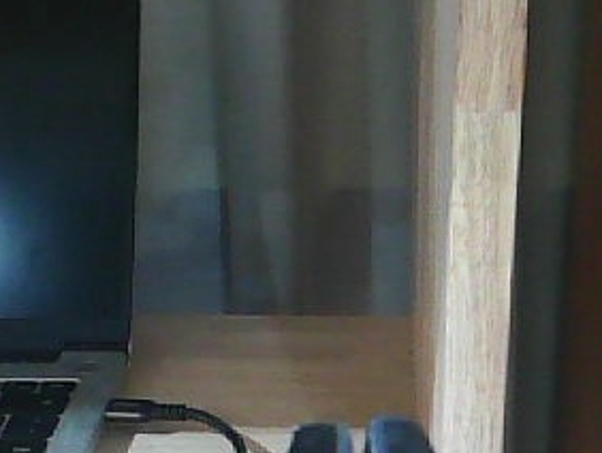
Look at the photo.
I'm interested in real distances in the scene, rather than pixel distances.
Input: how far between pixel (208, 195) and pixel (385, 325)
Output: It comes to 14.9 centimetres.
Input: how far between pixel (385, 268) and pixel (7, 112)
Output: It comes to 27.0 centimetres.
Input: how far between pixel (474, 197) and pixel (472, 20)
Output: It comes to 4.5 centimetres.
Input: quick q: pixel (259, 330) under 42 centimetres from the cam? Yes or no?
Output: no
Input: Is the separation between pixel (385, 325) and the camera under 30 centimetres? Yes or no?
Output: no
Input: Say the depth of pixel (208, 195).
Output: Somewhere near 68.7 centimetres.
